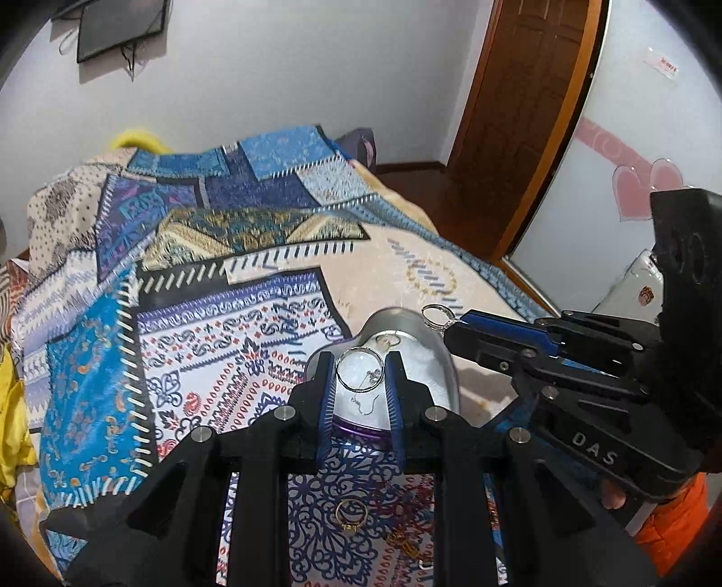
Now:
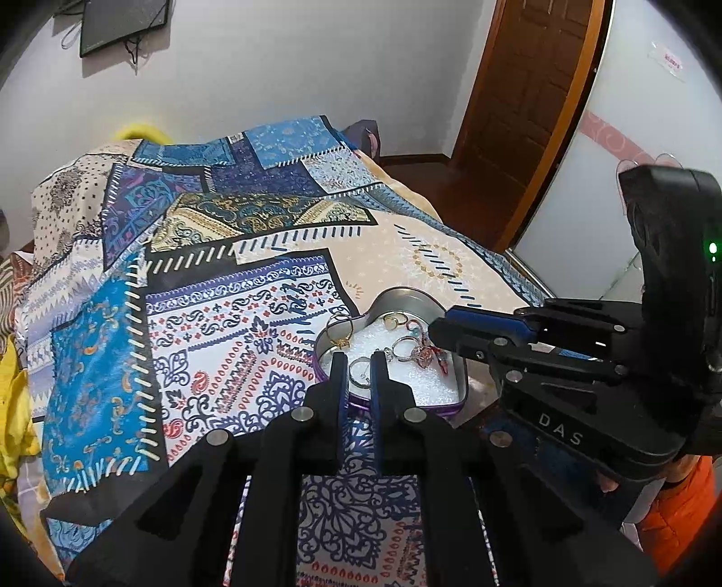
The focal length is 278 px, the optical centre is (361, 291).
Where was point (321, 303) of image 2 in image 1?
[312, 323]
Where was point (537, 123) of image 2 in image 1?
[533, 130]
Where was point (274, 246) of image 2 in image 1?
[265, 264]
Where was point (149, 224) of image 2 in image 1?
[141, 237]
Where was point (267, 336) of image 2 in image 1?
[259, 358]
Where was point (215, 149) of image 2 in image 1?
[210, 159]
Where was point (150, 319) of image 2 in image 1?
[142, 338]
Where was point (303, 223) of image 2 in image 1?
[295, 239]
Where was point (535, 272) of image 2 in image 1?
[534, 282]
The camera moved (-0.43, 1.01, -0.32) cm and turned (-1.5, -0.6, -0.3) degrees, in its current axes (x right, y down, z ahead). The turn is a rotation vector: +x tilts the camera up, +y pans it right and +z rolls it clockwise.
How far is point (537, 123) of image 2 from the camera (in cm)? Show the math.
In image 1: (533, 130)
Lens distortion: too large to triangulate
Depth by eye ≈ 120.8 cm
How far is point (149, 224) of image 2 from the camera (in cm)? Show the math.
In image 1: (141, 237)
Lens distortion: too large to triangulate
Depth by eye ≈ 26.2 cm
